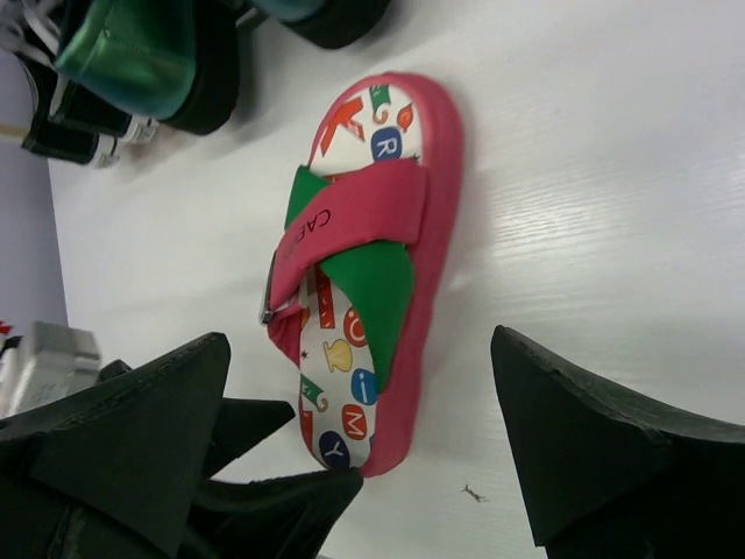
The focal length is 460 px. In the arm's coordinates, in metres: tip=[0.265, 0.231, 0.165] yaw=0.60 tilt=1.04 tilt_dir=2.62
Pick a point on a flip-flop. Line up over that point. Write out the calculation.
Flip-flop: pixel (357, 262)
Where the gripper would land: (514, 317)
Error right in the picture ≈ -0.052 m
Error up in the picture ≈ 0.031 m
Picture right, in the arm's axes = (cos(yaw), sin(yaw)) = (cos(0.60), sin(0.60)) = (0.825, 0.565)
Picture up, in the arm's axes = (-sin(yaw), cos(yaw)) = (-0.565, 0.825)
Move = error right * picture right + error up * picture up = -0.052 * (0.825, 0.565) + 0.031 * (-0.565, 0.825) = (-0.060, -0.004) m
Target = tip + move = (0.265, 0.231) + (-0.060, -0.004) = (0.205, 0.227) m
Length of the move = sqrt((-0.060)^2 + (-0.004)^2) = 0.060 m
Already lined up (within 0.02 m)? 0.060 >= 0.02, so no
